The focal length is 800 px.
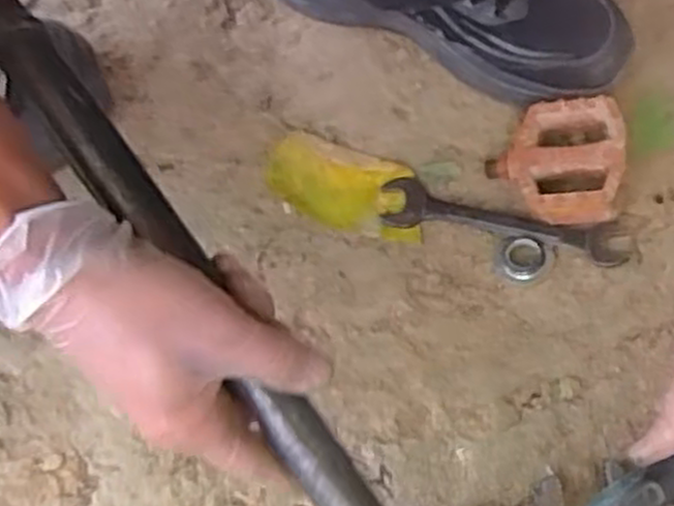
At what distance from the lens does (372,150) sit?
55.3 cm

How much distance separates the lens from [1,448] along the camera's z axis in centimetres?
52.0

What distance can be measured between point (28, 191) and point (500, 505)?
0.905ft

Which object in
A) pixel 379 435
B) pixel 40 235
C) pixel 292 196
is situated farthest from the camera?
pixel 292 196

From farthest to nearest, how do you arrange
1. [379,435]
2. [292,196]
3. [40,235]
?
[292,196] > [379,435] > [40,235]

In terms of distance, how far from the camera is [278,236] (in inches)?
21.29

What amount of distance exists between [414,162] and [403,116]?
0.121 feet

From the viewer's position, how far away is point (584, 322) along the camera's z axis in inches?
18.40

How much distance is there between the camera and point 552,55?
19.53 inches

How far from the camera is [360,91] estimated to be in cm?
57.5

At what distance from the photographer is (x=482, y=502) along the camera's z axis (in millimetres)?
441

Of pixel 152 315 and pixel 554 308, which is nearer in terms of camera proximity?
pixel 152 315

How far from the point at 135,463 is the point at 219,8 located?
12.66 inches

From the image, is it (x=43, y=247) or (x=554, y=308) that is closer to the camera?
(x=43, y=247)

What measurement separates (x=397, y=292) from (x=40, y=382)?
214 millimetres

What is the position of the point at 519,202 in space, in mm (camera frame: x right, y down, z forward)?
(119, -33, 514)

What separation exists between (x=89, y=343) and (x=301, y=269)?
188 mm

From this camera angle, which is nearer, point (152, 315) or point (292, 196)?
point (152, 315)

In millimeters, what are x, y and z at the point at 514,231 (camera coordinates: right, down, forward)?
(112, -14, 498)

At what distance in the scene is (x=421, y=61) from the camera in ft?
1.862

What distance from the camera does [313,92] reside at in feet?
1.912

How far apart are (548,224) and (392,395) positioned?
5.70 inches

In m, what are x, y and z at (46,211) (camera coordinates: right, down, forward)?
(-0.105, -0.015, 0.346)
